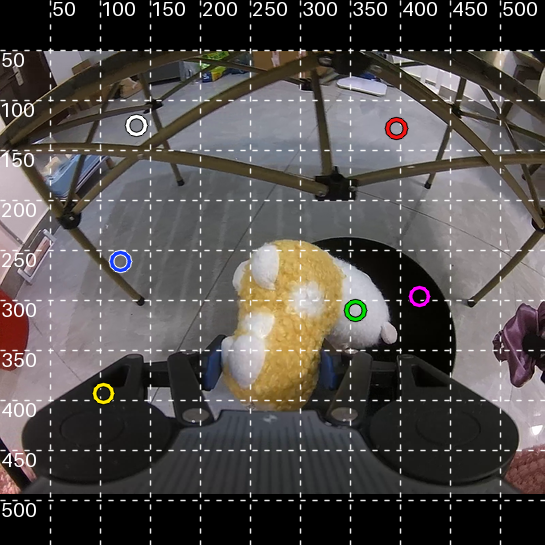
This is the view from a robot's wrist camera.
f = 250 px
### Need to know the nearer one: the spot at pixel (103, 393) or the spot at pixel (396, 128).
Pretty sure it's the spot at pixel (103, 393).

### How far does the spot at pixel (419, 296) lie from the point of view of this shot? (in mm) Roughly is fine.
Looks like 268 millimeters.

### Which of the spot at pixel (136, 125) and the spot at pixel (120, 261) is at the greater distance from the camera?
The spot at pixel (136, 125) lies farther out.

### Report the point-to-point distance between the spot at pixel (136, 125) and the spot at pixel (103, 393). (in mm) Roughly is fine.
About 1577 millimeters, straight-line.

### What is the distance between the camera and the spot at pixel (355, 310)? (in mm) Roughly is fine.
About 149 millimeters.

